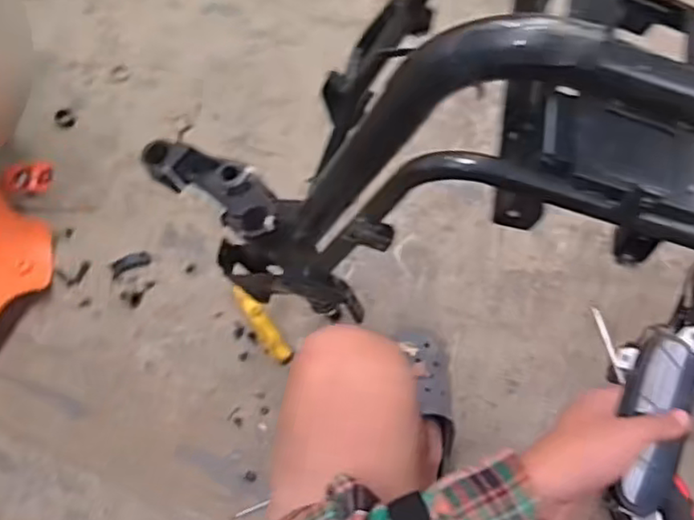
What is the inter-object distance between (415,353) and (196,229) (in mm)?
405

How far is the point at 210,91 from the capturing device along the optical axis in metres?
1.15

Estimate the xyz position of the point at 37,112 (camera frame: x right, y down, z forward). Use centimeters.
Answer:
(-47.5, -22.4, 113.5)

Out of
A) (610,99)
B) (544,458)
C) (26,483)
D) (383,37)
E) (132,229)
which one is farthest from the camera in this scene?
(132,229)

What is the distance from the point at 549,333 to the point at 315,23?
70.4cm

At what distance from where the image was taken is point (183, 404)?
36.50 inches

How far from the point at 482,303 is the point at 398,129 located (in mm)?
474

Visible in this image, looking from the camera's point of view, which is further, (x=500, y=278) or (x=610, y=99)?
(x=500, y=278)

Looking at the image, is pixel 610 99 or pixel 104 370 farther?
pixel 104 370

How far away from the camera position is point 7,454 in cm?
89.7

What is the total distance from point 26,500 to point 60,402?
0.13 m

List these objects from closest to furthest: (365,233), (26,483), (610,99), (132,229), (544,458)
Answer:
(544,458), (610,99), (365,233), (26,483), (132,229)

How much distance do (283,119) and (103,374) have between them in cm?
49.0

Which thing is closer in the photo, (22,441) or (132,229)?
(22,441)

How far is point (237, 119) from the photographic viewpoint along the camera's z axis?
1.19 metres

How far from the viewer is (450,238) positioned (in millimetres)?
998

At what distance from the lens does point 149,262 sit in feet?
3.38

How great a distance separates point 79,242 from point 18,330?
15.3cm

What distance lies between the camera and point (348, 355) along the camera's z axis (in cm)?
44.9

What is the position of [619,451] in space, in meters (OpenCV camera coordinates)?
(0.173, 0.121, 0.376)

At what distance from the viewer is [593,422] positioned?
1.271ft

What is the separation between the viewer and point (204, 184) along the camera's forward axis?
2.288 ft

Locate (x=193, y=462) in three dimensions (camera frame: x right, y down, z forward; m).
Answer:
(-0.201, 0.277, 0.889)
